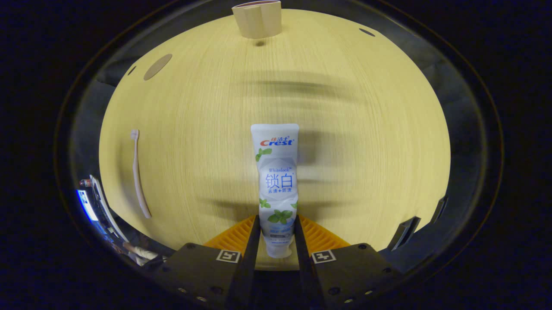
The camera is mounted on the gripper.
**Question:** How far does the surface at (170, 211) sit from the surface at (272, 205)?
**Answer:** About 13.8 centimeters.

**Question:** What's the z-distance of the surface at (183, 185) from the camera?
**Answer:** About 13.7 centimeters.

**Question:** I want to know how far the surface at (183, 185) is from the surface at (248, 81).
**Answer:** About 15.1 centimeters.

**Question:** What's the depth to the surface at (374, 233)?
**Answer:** About 12.8 centimeters.

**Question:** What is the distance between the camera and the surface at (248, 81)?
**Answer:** About 12.8 centimeters.

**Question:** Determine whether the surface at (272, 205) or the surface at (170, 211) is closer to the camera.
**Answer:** The surface at (272, 205).

